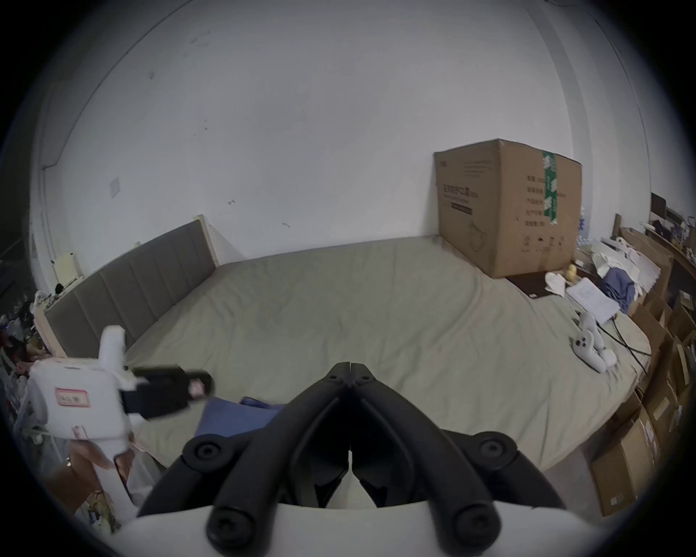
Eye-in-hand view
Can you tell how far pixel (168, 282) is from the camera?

roughly 0.810 m

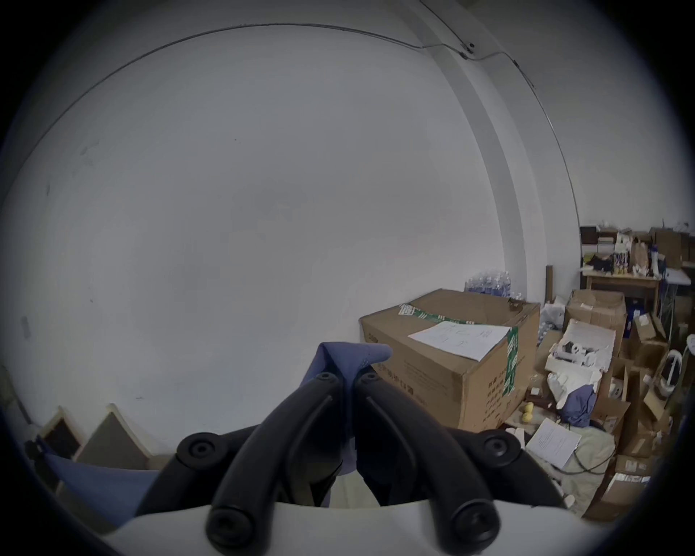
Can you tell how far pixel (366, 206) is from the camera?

roughly 0.955 m

